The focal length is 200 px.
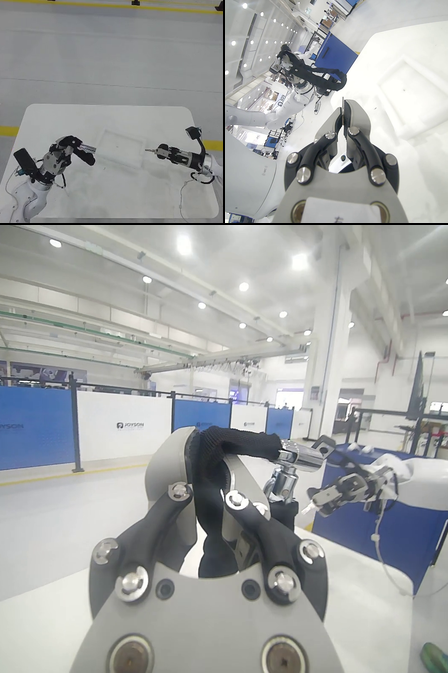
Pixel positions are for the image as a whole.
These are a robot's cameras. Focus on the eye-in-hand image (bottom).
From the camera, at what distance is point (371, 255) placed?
3797 mm

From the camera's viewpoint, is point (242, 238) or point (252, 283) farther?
point (252, 283)

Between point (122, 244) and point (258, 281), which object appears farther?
point (258, 281)

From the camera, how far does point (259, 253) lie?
151.53 inches

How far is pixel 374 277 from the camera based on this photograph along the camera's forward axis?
408.3 cm

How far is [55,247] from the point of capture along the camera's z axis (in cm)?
307.7

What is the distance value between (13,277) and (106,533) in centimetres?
516.1

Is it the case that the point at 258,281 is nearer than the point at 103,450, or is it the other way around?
the point at 103,450

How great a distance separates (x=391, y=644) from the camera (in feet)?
1.11

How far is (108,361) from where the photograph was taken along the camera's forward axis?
5516 millimetres

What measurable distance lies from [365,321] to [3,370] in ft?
30.89

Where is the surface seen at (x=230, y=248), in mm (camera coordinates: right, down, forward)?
(137, -3829, 3673)

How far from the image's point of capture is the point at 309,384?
533.1 cm

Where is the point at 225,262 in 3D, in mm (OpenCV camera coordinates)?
(40, -3807, 3976)

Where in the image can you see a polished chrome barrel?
(303, 458)

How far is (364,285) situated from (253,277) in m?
2.61

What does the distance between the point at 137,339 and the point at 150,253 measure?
2.76 metres

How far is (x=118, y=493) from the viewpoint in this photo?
2154 millimetres
